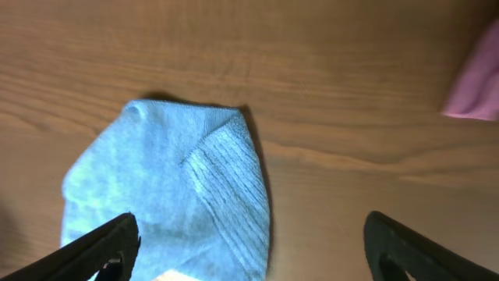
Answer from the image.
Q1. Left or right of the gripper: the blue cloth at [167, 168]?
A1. Left

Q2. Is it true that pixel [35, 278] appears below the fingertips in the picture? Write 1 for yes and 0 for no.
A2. 1

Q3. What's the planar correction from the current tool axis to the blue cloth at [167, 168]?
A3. Left: 0.094 metres, down: 0.081 metres

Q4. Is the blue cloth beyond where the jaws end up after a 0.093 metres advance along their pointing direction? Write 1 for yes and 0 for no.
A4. 1

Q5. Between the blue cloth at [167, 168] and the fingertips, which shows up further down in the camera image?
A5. The fingertips

